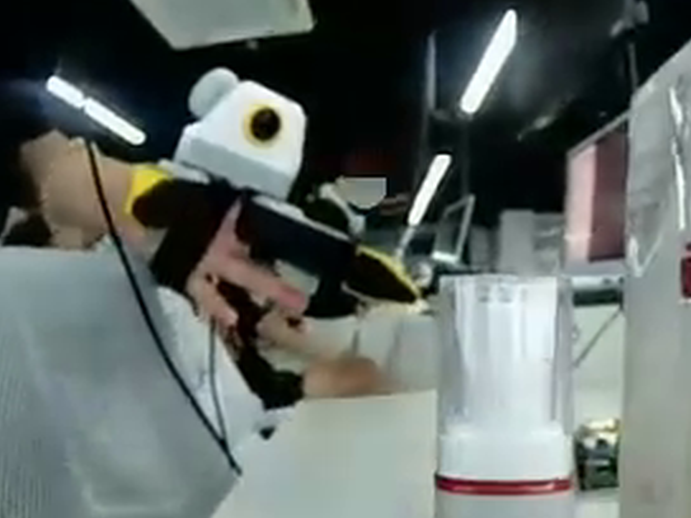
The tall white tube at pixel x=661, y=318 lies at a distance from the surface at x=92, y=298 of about 13 inches.
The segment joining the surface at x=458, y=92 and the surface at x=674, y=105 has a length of 193 inches.
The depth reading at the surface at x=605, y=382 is 23 inches.
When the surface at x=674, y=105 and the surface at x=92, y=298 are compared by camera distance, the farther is the surface at x=92, y=298.
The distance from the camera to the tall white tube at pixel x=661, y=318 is 4 inches.
